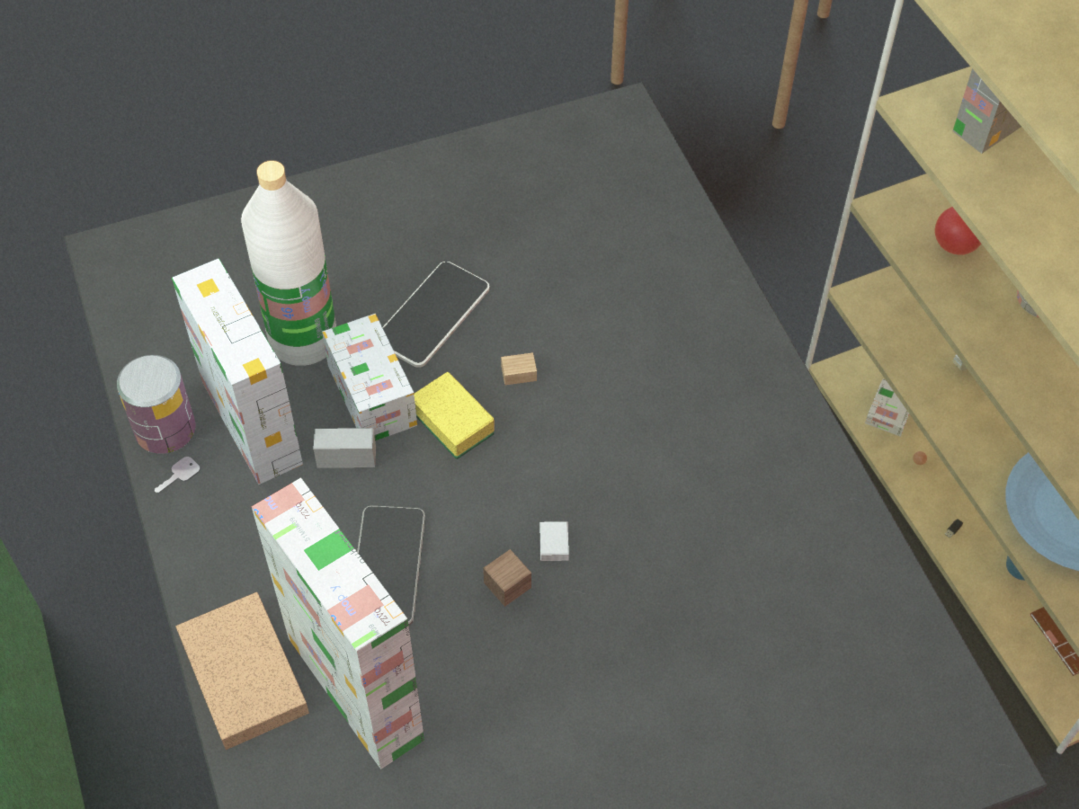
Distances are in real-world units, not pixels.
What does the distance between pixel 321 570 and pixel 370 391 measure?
0.421m

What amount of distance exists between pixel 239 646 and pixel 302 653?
0.069m

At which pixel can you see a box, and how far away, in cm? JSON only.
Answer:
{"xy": [342, 622], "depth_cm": 147.8}

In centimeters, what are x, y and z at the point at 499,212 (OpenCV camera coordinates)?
(-5.4, -25.9, 214.8)

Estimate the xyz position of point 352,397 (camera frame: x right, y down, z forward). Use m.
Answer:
(-0.221, -0.008, 1.888)

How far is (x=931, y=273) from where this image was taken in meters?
2.649

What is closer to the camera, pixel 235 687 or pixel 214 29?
pixel 235 687

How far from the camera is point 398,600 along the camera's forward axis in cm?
181.0

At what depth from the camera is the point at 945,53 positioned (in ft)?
12.010

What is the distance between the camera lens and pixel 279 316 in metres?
1.923

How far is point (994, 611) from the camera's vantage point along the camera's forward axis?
111.86 inches

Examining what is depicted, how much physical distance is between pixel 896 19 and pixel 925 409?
2.376 ft

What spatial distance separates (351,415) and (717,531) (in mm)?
469

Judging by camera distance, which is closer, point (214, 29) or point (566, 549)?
point (566, 549)

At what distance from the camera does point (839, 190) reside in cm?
342.3

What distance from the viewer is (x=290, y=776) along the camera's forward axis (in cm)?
170.1

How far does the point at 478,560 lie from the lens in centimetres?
184.9

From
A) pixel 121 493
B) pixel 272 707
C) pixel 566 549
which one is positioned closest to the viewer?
pixel 272 707
